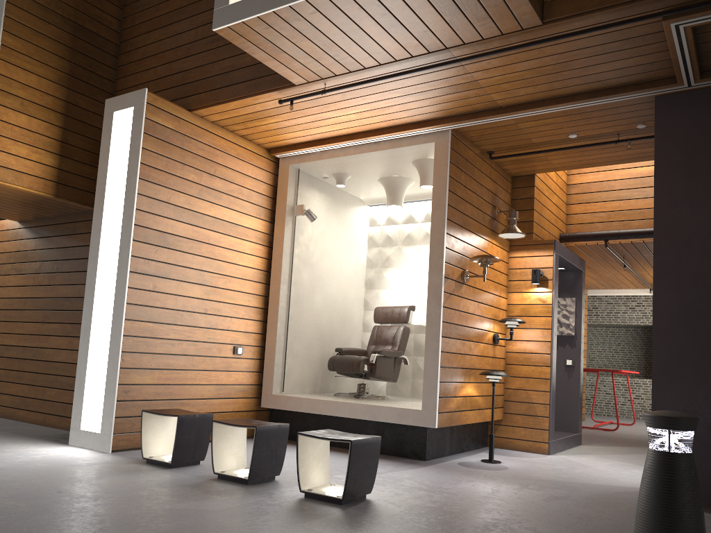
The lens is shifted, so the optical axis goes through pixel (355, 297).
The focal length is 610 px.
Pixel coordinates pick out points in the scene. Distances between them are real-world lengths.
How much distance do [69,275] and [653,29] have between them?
5.67 meters

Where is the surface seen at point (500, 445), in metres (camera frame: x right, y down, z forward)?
(1.60, 1.64, 6.76)

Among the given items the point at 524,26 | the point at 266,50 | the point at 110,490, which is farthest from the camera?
the point at 266,50

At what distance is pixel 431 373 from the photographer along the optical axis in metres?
5.43

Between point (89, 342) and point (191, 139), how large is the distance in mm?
2050

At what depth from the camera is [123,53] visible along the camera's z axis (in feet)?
20.9

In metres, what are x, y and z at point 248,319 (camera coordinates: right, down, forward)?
(-1.11, 0.23, 6.36)

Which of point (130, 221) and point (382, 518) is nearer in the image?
point (382, 518)

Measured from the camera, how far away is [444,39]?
4.17 meters

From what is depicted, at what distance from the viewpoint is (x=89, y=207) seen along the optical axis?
6.13 m

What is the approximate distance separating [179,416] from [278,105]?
280 cm

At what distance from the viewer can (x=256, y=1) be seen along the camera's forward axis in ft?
13.2

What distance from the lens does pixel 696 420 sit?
3.23m

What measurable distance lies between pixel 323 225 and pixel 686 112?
3.84m

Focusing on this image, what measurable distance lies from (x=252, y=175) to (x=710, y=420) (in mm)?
4649

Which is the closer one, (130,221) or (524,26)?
(524,26)

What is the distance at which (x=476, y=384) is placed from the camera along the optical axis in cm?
613

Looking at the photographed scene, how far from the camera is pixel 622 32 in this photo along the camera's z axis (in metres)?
3.96

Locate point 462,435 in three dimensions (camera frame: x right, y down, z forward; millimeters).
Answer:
(1093, 1410, 6267)

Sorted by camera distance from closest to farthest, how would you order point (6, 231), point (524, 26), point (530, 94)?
1. point (524, 26)
2. point (530, 94)
3. point (6, 231)

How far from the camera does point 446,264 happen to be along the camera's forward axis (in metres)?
5.55

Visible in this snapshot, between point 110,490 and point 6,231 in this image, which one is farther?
point 6,231

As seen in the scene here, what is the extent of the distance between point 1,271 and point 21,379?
1.39 m
